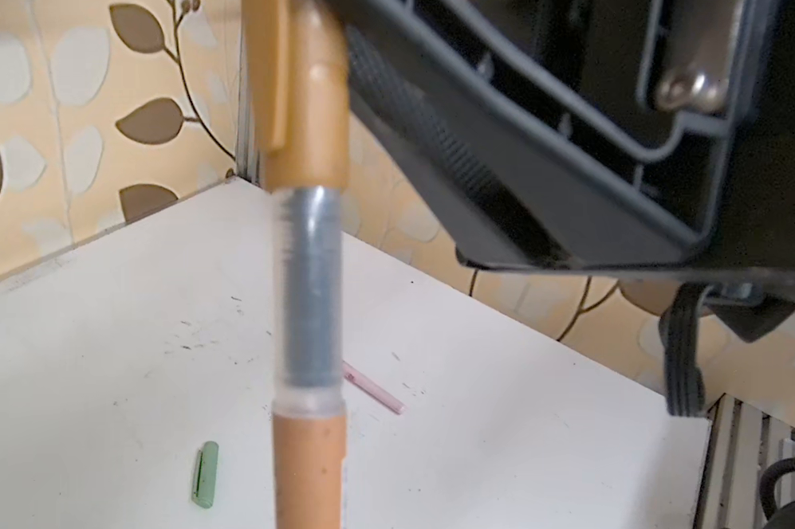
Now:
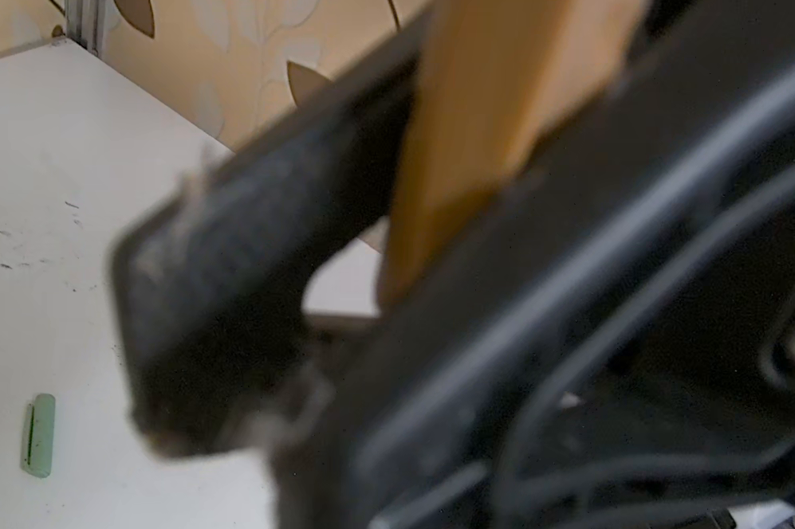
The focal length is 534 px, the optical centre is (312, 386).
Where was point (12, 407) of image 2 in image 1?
[186, 452]
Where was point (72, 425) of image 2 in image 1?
[231, 468]
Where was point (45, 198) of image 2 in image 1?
[216, 295]
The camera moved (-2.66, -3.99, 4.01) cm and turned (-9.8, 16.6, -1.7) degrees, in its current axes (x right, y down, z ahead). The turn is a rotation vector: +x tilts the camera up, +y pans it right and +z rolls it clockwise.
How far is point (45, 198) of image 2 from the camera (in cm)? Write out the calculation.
Match in image 1: (216, 295)
Lens distortion: small, but non-square pixels can throw off triangulation
Depth by eye: about 49.2 cm
